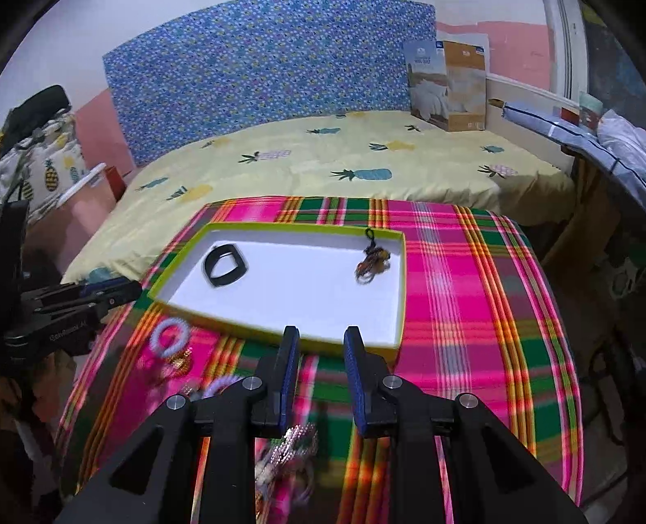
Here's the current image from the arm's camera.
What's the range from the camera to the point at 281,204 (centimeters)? Approximately 41.9 cm.
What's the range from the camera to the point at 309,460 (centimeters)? Approximately 14.6 cm.
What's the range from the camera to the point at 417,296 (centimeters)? Approximately 25.2 cm.
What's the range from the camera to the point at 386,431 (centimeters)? Approximately 6.2 cm.
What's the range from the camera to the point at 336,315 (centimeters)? Approximately 24.6 cm.
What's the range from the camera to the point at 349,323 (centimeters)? Approximately 23.8 cm.
